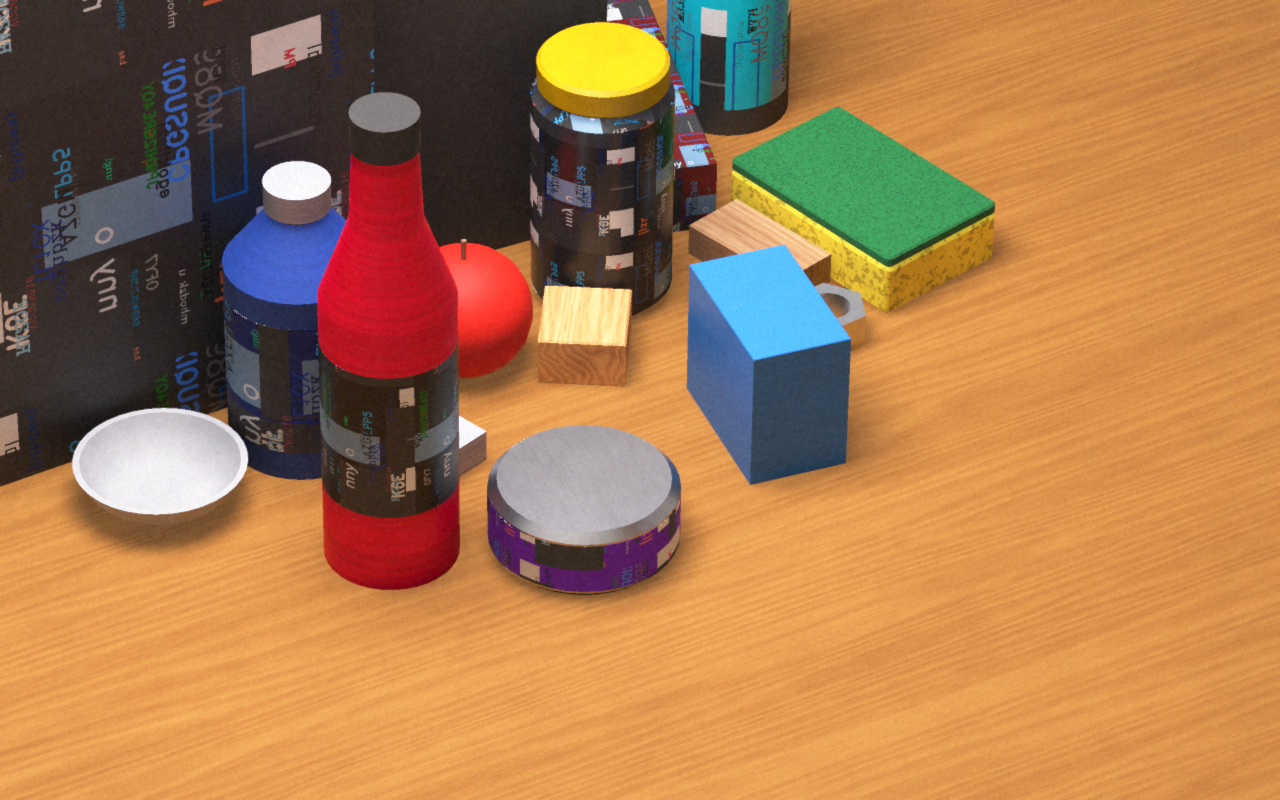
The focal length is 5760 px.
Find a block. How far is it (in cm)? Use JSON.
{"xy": [584, 336], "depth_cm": 262.8}
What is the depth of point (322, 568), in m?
2.53
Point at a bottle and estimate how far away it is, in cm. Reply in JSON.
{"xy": [279, 320], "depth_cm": 252.7}
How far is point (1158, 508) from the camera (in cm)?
257.0
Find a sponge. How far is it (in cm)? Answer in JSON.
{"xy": [868, 206], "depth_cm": 269.9}
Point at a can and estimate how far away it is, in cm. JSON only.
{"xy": [583, 510], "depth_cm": 250.6}
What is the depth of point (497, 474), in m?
2.53
